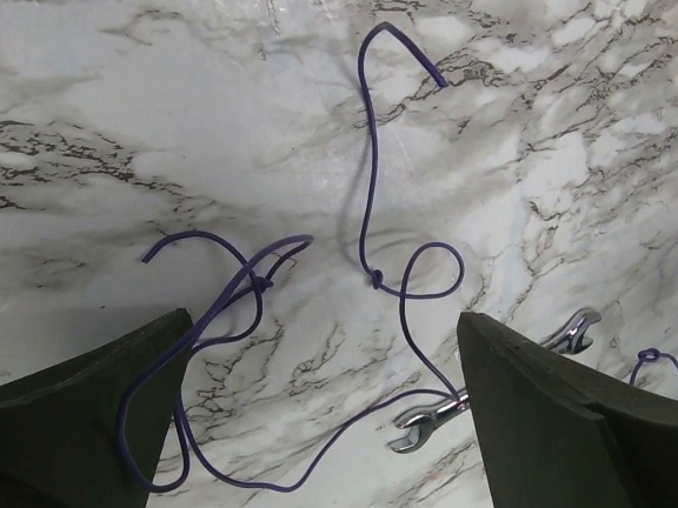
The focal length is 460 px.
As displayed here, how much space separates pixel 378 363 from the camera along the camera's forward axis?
0.204m

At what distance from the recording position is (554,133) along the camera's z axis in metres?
0.204

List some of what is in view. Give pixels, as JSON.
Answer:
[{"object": "loose purple cable", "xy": [371, 191]}]

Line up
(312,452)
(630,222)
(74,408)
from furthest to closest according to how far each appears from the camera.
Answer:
(630,222), (312,452), (74,408)

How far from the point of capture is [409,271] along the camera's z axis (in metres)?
0.193

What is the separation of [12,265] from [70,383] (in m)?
0.058

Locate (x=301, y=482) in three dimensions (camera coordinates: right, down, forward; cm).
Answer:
(-1.7, 10.6, 20.9)

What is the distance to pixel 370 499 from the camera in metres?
0.239

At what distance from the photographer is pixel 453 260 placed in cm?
20.2

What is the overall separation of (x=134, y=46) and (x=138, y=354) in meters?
0.078

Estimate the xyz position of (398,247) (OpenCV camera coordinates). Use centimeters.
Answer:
(2.4, -0.3, 18.5)

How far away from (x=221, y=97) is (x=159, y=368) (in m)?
0.077

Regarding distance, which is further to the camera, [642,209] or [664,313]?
[664,313]

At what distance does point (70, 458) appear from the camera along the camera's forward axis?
3.21 inches

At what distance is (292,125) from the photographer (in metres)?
0.146

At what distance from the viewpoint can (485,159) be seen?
19.0 cm

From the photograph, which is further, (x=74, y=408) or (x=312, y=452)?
(x=312, y=452)

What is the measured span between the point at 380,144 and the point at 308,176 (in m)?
0.029
